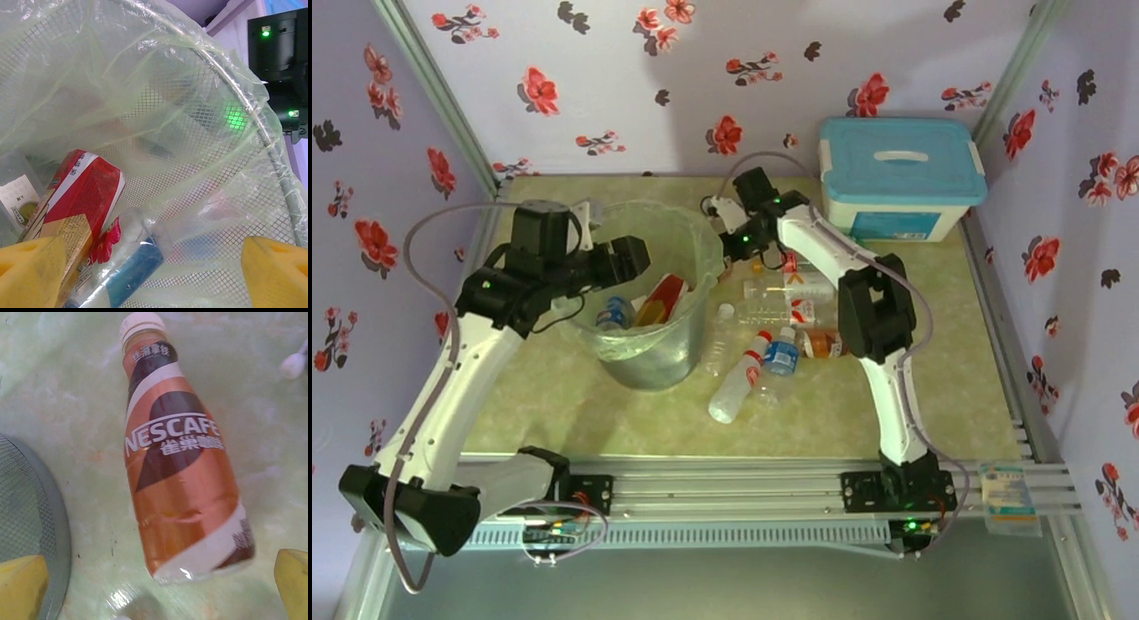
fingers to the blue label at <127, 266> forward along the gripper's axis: 3.3 inches
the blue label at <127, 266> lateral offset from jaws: left by 0.9 inches
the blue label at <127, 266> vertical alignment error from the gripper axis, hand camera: down by 5.2 inches
